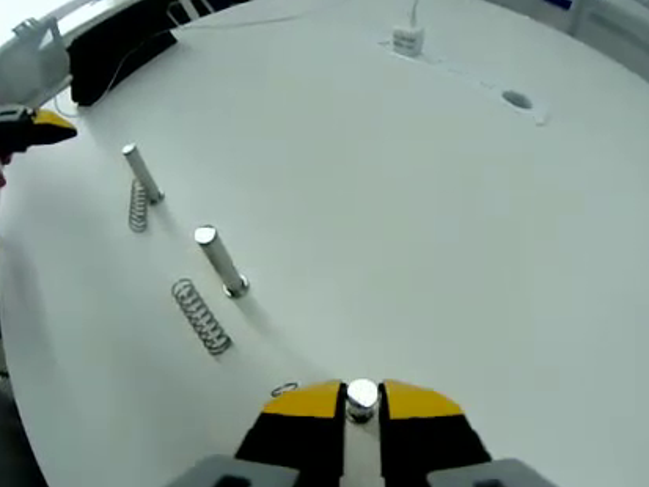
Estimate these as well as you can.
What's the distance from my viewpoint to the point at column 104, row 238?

239 mm

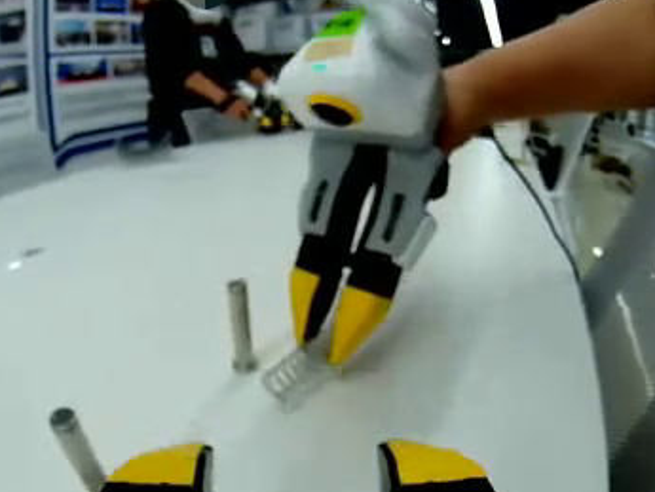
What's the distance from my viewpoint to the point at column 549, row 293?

330 mm

